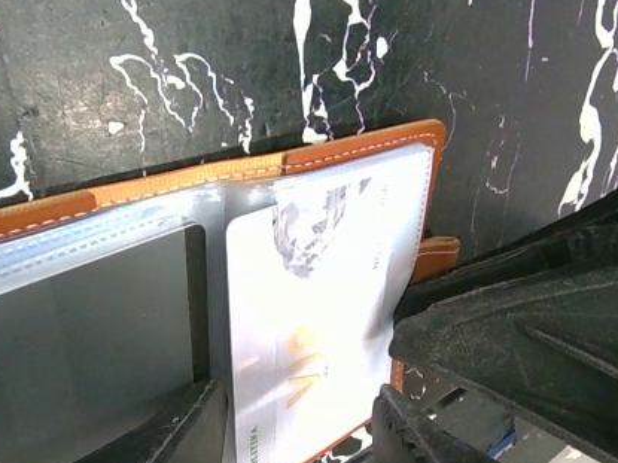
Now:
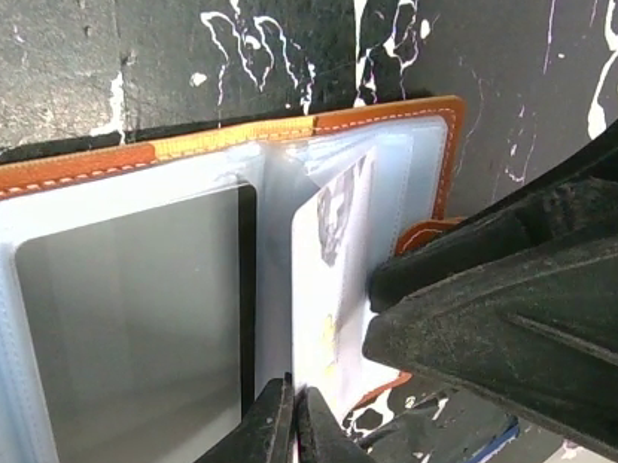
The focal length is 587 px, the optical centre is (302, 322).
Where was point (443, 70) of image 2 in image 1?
[406, 88]
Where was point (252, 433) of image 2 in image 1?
on the gripper
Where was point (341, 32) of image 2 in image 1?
[281, 60]
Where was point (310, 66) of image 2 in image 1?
[247, 100]
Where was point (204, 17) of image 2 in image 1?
[114, 61]
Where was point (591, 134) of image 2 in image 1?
[584, 137]
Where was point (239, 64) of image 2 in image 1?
[161, 107]
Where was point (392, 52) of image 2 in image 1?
[344, 76]
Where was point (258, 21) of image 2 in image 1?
[180, 59]
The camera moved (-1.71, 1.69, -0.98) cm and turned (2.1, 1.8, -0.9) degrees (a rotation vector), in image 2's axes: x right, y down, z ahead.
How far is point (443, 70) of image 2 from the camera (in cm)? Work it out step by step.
Match in image 1: (406, 88)
Lens distortion: small
With the camera's turn undone = (406, 88) rotated by (-2.1, -1.8, 0.9) degrees = (389, 115)
Disparity in x = 389 − 443 = -54 px
Pixels from centre = 389 − 302 = 87 px
Depth = (focal length × move right − pixels from centre × move ahead) / disparity = (587 × (-1.71) − 87 × (-0.98)) / (-54) = (-1003.77 − (-85.26)) / (-54) = -918.51 / (-54) = 17.0 cm
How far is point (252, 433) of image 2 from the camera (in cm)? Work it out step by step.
Match in image 1: it moves with the camera, so can't triangulate
Estimated depth ≈ 10.6 cm
